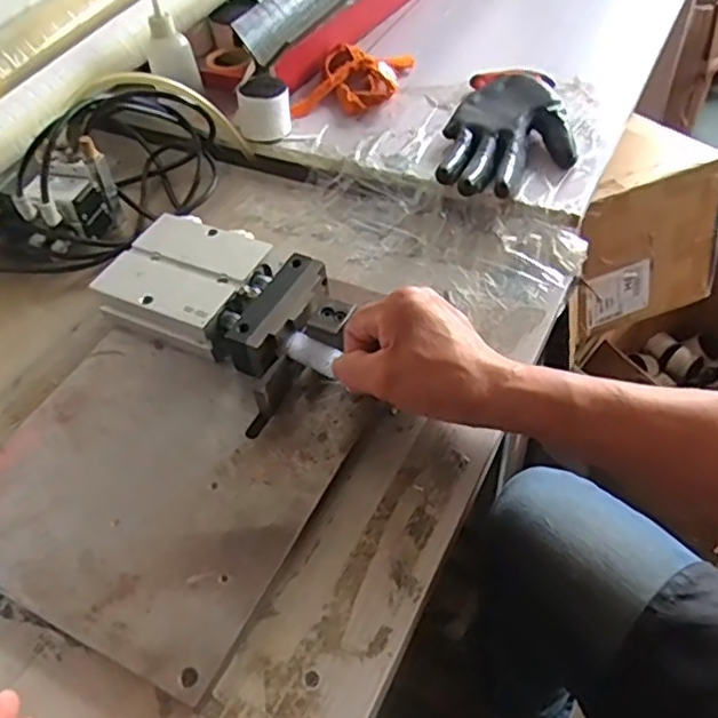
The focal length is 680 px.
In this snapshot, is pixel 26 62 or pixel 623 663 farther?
pixel 26 62

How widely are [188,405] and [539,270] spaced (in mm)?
299

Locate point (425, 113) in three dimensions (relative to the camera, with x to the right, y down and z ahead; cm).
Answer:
(6.9, -25.2, 69.8)

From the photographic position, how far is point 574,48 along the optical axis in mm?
923

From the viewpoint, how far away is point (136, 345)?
1.724 ft

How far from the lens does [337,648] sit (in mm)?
379

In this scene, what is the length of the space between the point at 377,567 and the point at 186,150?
0.488 metres

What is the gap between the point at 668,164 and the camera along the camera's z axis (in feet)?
2.808

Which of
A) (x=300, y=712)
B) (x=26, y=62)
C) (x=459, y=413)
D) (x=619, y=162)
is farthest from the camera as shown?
(x=619, y=162)

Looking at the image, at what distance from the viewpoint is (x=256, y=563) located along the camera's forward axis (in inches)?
15.85

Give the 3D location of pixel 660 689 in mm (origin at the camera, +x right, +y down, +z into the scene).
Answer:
(213, 233, 479)

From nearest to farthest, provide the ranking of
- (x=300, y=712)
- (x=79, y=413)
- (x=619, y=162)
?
(x=300, y=712), (x=79, y=413), (x=619, y=162)

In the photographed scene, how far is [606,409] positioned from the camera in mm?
387

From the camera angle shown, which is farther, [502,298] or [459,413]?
[502,298]

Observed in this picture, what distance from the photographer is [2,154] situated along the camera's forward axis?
0.630 m

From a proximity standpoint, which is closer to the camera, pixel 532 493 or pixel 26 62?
pixel 532 493

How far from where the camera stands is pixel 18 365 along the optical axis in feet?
1.801

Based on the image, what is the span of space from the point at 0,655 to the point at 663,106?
1740 mm

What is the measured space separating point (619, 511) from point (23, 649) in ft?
1.463

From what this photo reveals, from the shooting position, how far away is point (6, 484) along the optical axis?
0.460 metres

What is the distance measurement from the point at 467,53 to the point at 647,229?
0.343 metres

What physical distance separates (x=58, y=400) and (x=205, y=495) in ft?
0.486

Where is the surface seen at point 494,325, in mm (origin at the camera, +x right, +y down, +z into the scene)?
(105, -26, 528)
